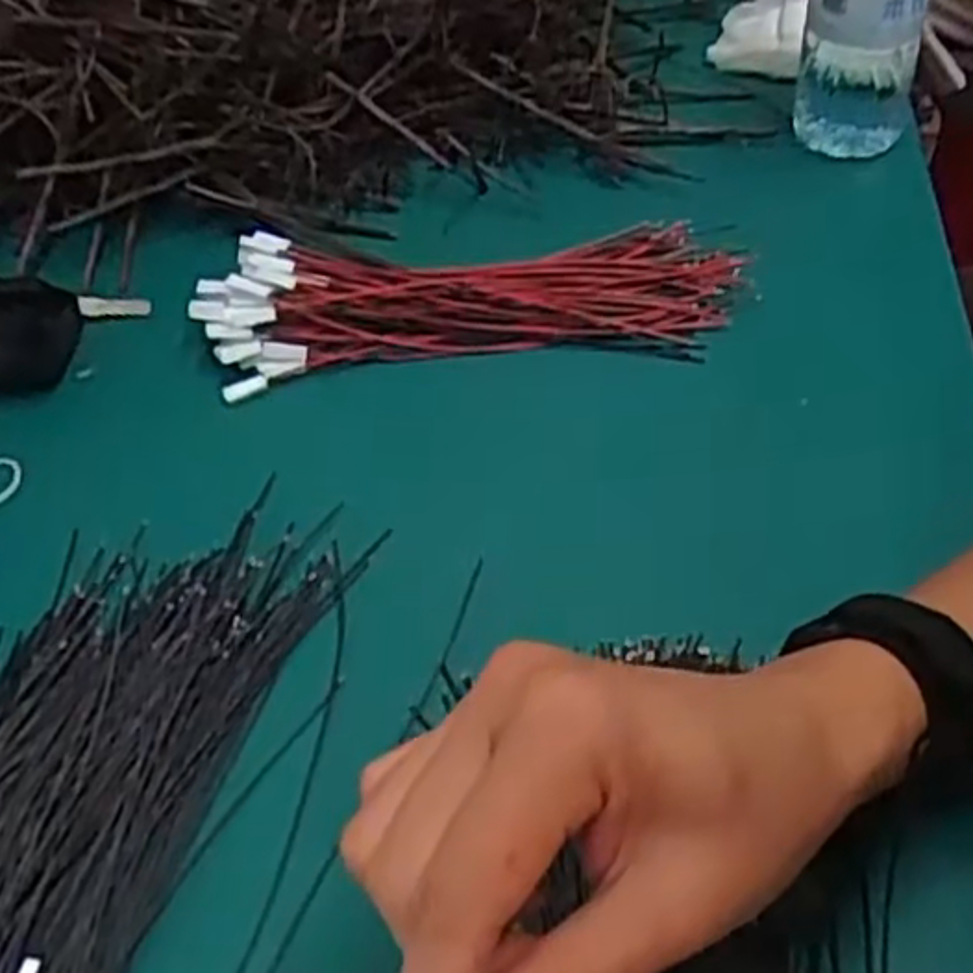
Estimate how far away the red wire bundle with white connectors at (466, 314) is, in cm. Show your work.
Opposite edges: (187, 317), (744, 257)
True size ≈ 26.9 cm
Size in the image = √((744 − 187)² + (317 − 257)²) = 560 px
Focal length ≈ 1170 px
Depth = focal length × true size ÷ size in the image = 1170 × 26.9 ÷ 560 = 56.2 cm
